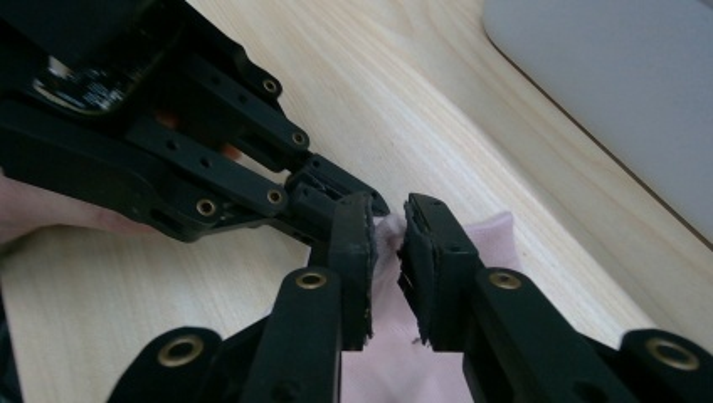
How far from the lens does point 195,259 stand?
0.534ft

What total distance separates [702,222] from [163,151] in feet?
0.654

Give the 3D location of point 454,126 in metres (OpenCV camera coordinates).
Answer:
(0.050, -0.037, 0.183)

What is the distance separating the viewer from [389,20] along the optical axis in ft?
0.710

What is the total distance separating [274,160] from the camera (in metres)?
0.135

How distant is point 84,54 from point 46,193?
0.054 meters

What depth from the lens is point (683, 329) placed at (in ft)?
0.458

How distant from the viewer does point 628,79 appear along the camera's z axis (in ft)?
0.461

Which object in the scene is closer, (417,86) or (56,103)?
(56,103)

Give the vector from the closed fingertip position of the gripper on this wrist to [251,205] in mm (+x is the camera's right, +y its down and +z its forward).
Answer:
(-41, -5, 0)

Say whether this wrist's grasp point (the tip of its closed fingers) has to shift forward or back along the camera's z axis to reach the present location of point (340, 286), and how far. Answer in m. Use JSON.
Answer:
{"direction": "back", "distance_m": 0.044}

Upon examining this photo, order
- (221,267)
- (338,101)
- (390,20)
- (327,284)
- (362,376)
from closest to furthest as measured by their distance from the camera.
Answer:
(327,284) < (362,376) < (221,267) < (338,101) < (390,20)

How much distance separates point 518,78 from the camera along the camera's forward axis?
19.3 cm

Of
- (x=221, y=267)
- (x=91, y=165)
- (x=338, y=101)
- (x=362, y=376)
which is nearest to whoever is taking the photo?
(x=91, y=165)

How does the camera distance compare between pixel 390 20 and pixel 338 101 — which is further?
pixel 390 20

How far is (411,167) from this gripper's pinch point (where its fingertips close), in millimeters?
69

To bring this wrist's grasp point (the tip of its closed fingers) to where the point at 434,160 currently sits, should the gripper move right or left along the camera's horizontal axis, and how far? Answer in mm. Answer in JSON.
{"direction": "right", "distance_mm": 29}

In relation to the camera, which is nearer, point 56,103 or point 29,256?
point 56,103

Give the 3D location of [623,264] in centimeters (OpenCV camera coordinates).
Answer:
(11.1, 2.6, 15.1)

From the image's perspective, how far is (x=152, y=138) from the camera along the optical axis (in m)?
0.099

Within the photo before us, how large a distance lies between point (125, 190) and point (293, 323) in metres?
0.068

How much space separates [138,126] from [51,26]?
27 mm

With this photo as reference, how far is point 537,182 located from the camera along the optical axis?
16.8 cm

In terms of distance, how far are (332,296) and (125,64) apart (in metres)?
0.084

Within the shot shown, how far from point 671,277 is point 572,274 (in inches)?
1.53

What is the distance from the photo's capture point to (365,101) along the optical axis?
19.3 centimetres

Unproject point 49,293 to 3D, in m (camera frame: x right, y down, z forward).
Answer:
(-0.135, 0.041, 0.160)
